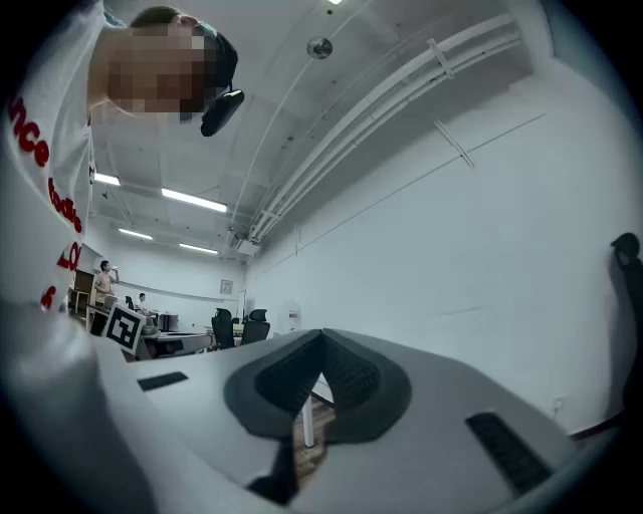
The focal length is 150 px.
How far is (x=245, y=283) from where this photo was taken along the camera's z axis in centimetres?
466.7

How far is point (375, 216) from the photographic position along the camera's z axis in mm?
1350

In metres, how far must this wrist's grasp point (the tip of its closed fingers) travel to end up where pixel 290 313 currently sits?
1.97

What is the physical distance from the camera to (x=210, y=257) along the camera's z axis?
14.067ft

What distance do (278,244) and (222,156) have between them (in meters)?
1.94

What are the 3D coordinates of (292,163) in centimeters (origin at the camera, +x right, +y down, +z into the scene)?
(-47.7, -143.1, 215.3)

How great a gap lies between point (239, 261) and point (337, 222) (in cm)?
445.1

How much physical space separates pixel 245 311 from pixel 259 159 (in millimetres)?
3992

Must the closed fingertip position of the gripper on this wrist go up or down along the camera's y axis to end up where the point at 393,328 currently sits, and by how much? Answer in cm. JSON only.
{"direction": "down", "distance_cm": 50.0}

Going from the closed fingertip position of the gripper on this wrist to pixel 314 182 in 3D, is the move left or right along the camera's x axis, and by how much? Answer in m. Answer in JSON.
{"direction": "left", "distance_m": 0.094}

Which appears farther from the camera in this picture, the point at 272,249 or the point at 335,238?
the point at 272,249

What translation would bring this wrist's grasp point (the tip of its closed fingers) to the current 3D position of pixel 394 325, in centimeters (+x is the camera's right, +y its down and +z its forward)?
(53.2, 47.7, 89.7)

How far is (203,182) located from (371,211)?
315.4 cm

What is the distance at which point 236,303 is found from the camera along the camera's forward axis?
4.45m

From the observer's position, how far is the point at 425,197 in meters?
1.00

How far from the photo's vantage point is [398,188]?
1207 millimetres

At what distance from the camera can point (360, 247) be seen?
1.42m

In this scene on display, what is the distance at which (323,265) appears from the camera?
1.79 meters

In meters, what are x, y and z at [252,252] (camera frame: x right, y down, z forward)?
(-1.855, -0.045, 3.781)

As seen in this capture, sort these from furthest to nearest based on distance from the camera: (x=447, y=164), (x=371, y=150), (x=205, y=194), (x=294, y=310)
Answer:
(x=205, y=194) → (x=294, y=310) → (x=371, y=150) → (x=447, y=164)

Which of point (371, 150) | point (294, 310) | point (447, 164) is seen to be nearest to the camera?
point (447, 164)

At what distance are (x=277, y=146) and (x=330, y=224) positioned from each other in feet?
5.44

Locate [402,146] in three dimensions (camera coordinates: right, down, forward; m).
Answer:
(0.792, -1.086, 1.233)

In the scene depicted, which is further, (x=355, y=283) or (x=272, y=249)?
(x=272, y=249)

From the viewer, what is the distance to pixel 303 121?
71.21 inches

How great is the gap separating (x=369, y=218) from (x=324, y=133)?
1.39m

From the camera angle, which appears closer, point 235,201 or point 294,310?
point 294,310
